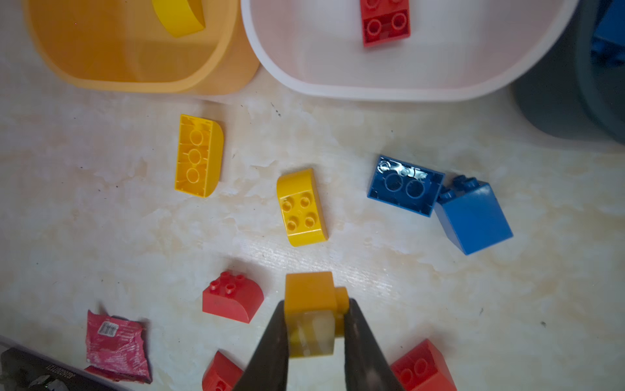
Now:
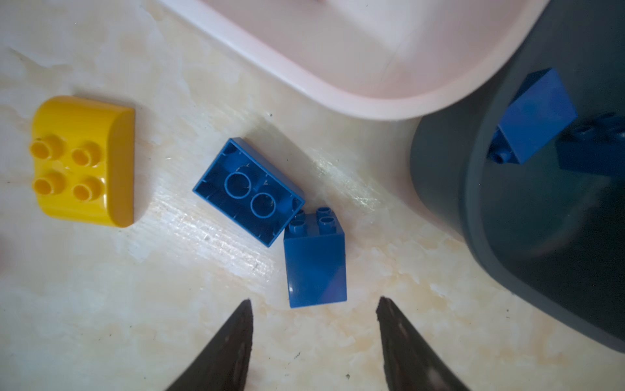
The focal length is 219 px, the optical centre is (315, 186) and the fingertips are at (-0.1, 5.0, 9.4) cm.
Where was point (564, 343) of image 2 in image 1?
out of view
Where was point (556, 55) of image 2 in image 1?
out of view
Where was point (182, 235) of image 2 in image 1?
[359, 235]
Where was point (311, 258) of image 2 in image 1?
[470, 211]
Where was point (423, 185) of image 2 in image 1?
[543, 121]
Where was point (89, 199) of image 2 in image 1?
[313, 224]
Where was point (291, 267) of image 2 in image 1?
[456, 223]
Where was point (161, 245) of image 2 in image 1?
[349, 246]
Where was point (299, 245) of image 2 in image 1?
[455, 205]
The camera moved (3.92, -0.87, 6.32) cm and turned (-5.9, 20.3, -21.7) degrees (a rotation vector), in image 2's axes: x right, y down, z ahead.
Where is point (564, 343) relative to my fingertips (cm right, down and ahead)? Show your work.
In image 1: out of view, so can't triangulate
Depth by eye: about 18.7 cm
Right of the camera: about 21.3 cm
Down from the camera: about 12.6 cm
Offset = (right, down, depth) - fingertips = (21.3, 12.6, 18.7) - (-0.1, 5.0, 9.4) = (21.4, 7.6, 9.3) cm
Is that point where the fingertips would close? no
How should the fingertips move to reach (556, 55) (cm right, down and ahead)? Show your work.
In image 1: out of view, so can't triangulate
Depth by eye: about 13.0 cm
Right of the camera: about 14.4 cm
Down from the camera: about -7.3 cm
Offset = (right, down, depth) - fingertips = (14.4, -7.3, 13.0) - (-0.1, 5.0, 9.4) = (14.5, -12.3, 3.6) cm
Is that point where the fingertips would close? no
